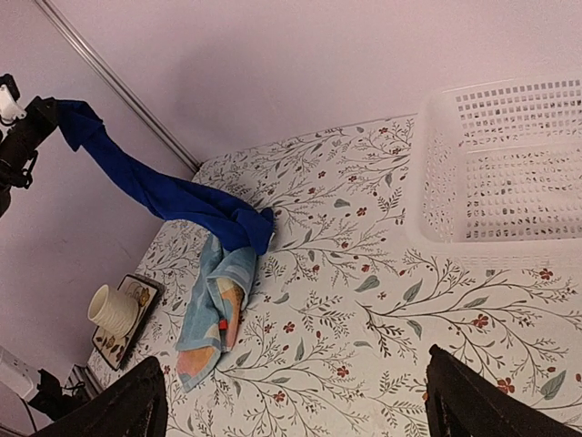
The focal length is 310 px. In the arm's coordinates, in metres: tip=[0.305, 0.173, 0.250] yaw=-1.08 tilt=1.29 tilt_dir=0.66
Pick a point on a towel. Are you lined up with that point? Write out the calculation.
Towel: pixel (221, 289)
Where the gripper would land, going straight down: (425, 422)
Gap right in the picture ~ -0.253 m
Gap up in the picture ~ 0.231 m
Picture right, in the arm's axes = (cos(yaw), sin(yaw)) = (cos(-1.08), sin(-1.08)) = (0.471, -0.882)
Picture up, in the arm's axes = (-sin(yaw), cos(yaw)) = (0.882, 0.471)
Move = gap right * picture right + gap up * picture up = -0.253 * (0.471, -0.882) + 0.231 * (0.882, 0.471) = (0.085, 0.332) m
Goal = tip + move = (0.305, 0.173) + (0.085, 0.332) = (0.390, 0.505) m
Distance to move = sqrt(0.085**2 + 0.332**2) = 0.343 m
Lined up (within 0.02 m)? 0.343 >= 0.02, so no
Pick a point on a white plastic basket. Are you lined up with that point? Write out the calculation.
White plastic basket: pixel (494, 195)
Where the gripper would land, going straight down: (425, 422)
Gap right in the picture ~ 0.163 m
Gap up in the picture ~ 0.230 m
Picture right, in the arm's axes = (cos(yaw), sin(yaw)) = (cos(-1.08), sin(-1.08)) = (0.471, -0.882)
Picture up, in the arm's axes = (-sin(yaw), cos(yaw)) = (0.882, 0.471)
Move = gap right * picture right + gap up * picture up = 0.163 * (0.471, -0.882) + 0.230 * (0.882, 0.471) = (0.280, -0.035) m
Goal = tip + move = (0.305, 0.173) + (0.280, -0.035) = (0.585, 0.138) m
Distance to move = sqrt(0.280**2 + (-0.035)**2) = 0.282 m
Lined up (within 0.02 m)? 0.282 >= 0.02, so no
